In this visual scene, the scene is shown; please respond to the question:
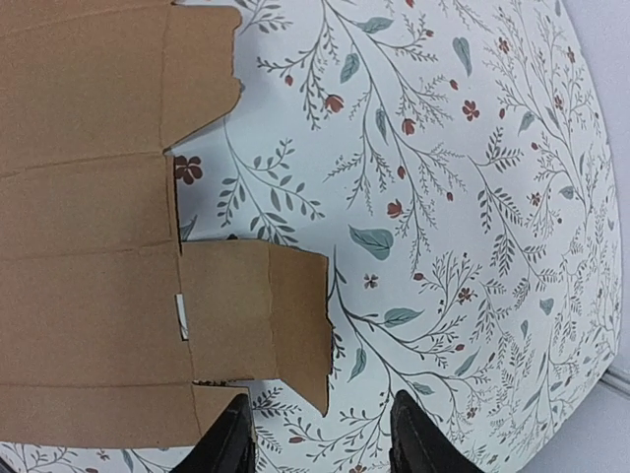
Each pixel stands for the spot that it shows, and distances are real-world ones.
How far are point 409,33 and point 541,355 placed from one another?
348 millimetres

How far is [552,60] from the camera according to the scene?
247 mm

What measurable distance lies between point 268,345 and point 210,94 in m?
0.152

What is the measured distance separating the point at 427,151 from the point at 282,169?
0.331ft

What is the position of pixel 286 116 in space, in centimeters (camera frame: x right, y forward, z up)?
(-1.7, 18.5, 6.8)

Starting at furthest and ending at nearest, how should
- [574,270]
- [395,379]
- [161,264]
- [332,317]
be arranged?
[574,270], [395,379], [332,317], [161,264]

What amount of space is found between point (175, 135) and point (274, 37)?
0.267 feet

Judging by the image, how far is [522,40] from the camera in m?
0.231

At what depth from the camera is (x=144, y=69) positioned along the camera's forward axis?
154mm

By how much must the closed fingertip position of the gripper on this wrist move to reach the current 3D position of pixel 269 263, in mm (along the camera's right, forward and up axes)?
(-29, 100, 36)

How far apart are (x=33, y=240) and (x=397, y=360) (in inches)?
10.20

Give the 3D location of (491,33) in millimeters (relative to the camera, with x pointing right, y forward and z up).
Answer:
(146, 220, 168)

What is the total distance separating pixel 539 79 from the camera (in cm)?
24.3

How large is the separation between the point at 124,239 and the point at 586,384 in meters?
0.611

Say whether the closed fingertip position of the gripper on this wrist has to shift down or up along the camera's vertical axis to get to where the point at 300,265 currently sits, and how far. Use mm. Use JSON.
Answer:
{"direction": "up", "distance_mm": 38}

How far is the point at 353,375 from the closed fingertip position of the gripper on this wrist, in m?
0.144

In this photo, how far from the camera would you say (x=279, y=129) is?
0.185 m

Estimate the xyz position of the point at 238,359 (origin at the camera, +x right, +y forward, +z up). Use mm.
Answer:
(-49, 196, -78)

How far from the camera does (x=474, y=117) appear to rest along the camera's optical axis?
224 mm

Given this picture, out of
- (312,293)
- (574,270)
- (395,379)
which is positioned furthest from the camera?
(574,270)

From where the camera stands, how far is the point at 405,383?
0.242m

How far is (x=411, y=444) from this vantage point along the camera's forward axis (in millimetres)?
69

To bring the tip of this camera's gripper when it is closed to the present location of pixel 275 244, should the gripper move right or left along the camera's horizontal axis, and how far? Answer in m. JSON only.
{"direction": "left", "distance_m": 0.025}

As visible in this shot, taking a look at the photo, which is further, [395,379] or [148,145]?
[395,379]

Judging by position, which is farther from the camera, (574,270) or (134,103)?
(574,270)

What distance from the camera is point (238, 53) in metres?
0.171

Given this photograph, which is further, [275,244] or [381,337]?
[381,337]
